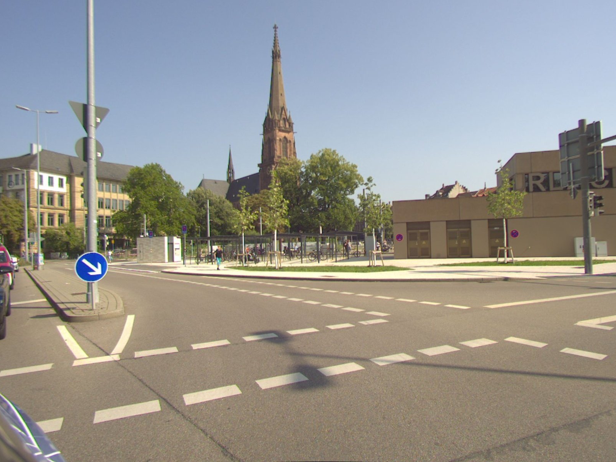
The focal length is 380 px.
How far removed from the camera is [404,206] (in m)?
30.0

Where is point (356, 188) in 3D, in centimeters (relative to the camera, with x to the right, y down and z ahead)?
(984, -824, 7681)

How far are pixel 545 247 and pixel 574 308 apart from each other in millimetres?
22730

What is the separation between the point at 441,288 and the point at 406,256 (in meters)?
19.1

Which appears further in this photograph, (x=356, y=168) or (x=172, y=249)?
(x=356, y=168)

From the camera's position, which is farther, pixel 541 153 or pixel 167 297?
pixel 541 153

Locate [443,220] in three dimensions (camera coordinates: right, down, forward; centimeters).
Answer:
(1047, -76, 2907)

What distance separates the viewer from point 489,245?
92.5 feet

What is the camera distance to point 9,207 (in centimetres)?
7672

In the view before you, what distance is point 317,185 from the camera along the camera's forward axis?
7766cm

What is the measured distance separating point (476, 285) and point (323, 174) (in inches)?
2584

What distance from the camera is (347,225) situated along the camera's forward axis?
76.6 meters

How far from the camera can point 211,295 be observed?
1097 centimetres

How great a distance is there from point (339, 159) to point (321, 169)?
4.60 meters

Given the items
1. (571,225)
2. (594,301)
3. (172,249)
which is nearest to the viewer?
(594,301)

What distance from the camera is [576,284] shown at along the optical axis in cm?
1130

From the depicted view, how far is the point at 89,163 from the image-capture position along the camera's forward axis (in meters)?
8.89

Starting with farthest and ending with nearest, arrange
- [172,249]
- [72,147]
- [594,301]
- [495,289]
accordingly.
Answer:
1. [172,249]
2. [495,289]
3. [72,147]
4. [594,301]

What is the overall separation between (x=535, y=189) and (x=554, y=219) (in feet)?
8.26

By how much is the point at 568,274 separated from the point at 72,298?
56.1ft

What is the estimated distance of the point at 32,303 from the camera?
35.1ft

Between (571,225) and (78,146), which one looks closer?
(78,146)

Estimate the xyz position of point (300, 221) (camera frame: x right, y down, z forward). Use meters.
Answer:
(-1.43, -1.86, 77.57)
